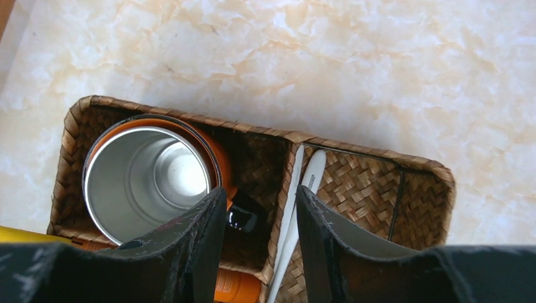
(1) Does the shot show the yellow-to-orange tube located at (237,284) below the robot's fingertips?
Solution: yes
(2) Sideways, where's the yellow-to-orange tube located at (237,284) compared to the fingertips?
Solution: left 2.2 cm
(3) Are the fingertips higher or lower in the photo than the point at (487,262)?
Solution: higher
